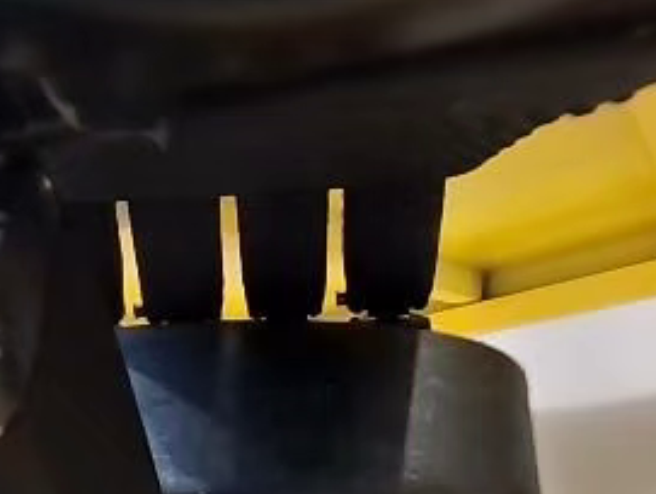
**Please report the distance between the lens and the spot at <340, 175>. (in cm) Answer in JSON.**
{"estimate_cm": 7}

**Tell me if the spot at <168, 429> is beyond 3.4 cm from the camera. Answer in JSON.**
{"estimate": true}

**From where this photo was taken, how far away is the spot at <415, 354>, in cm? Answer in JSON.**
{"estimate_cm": 10}

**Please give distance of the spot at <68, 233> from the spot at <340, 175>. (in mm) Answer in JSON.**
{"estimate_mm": 25}

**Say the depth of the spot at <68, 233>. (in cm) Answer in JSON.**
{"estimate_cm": 6}

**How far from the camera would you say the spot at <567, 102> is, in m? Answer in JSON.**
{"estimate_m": 0.07}

